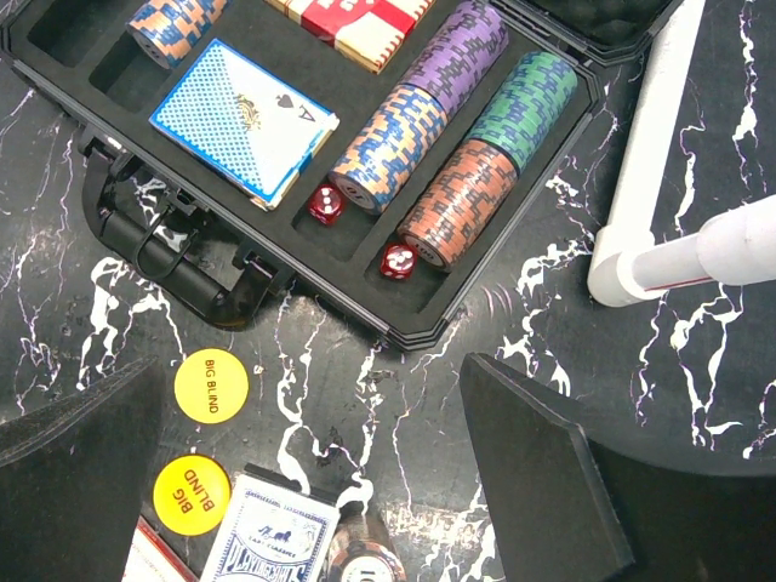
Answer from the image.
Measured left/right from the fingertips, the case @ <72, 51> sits 159 mm to the left.
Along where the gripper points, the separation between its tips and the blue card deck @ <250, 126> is 190 mm.
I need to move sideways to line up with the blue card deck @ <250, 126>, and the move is 36 mm to the left.
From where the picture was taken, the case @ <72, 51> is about 345 mm away.
